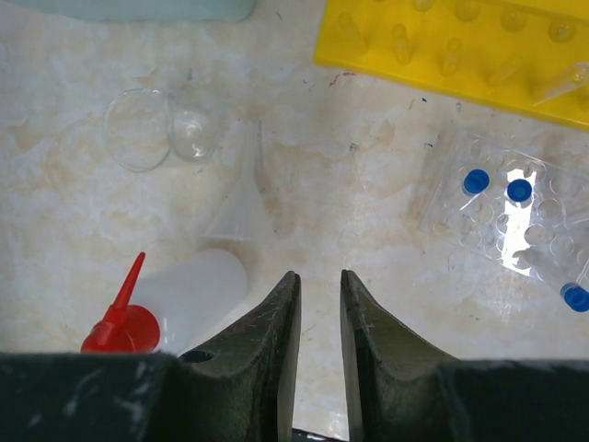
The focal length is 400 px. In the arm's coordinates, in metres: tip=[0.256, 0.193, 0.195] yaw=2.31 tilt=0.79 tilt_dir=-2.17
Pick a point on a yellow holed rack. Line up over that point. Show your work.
Yellow holed rack: at (400, 41)
Spot straight below the gripper: (375, 225)
Offset right in the image ≈ 0.021 m
Offset up in the image ≈ 0.124 m
Image right, in the arm's axes = (cos(yaw), sin(yaw)) = (cos(2.31), sin(2.31)) = (-0.674, 0.739)
Image up, in the arm's axes = (-sin(yaw), cos(yaw)) = (-0.739, -0.674)
Move = offset right × image right + offset up × image up = 0.021 × (-0.674, 0.739) + 0.124 × (-0.739, -0.674) = (-0.106, -0.068) m
New position = tip + move = (0.256, 0.193) + (-0.106, -0.068) = (0.150, 0.125) m
Length of the move = √((-0.106)² + (-0.068)²) = 0.126 m
Lined up before moving (within 0.02 m)? 0.126 ≥ 0.02, so no
